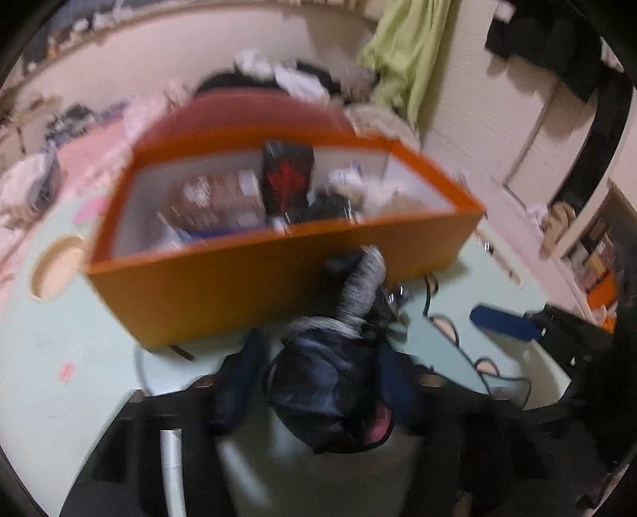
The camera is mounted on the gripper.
How far into the scene is the spot at pixel x=488, y=182, counting from the camera (millimeters)? No need to be exact. Return JSON.
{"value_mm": 664}
Camera distance of the spot at pixel x=218, y=76 (millimeters)? No need to be exact. Return JSON.
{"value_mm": 699}
Which has the larger distance to the camera, the spot at pixel x=453, y=165 or the spot at pixel x=389, y=195? Return JSON.
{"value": "spot at pixel x=453, y=165"}
Is the camera closer to the spot at pixel x=370, y=363 than to the spot at pixel x=425, y=352? Return JSON.
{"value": true}
The spot at pixel x=346, y=286 closer than 180mm to the lens? Return JSON.
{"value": true}
